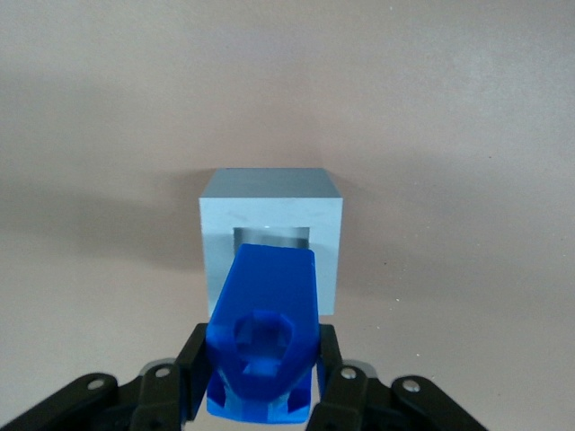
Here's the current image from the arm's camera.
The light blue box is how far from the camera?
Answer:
22.1 cm
